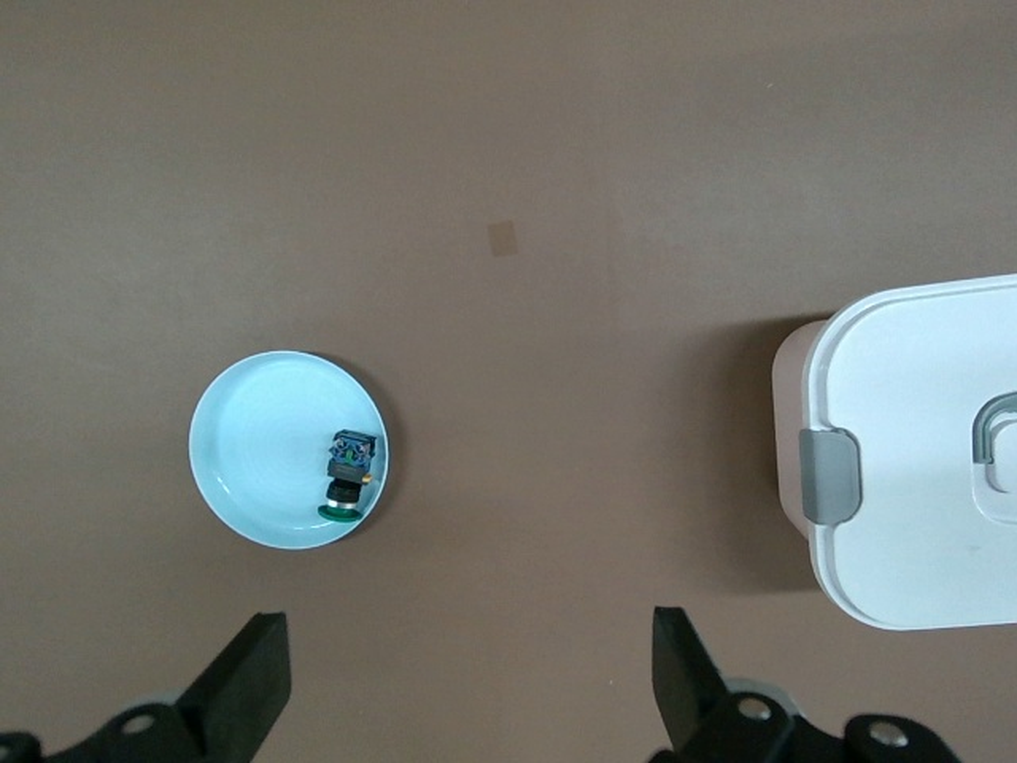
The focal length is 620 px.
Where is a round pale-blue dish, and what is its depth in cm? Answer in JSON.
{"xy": [253, 476], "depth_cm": 57.8}
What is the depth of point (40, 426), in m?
0.58
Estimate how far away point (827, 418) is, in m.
0.40
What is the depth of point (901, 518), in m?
0.41
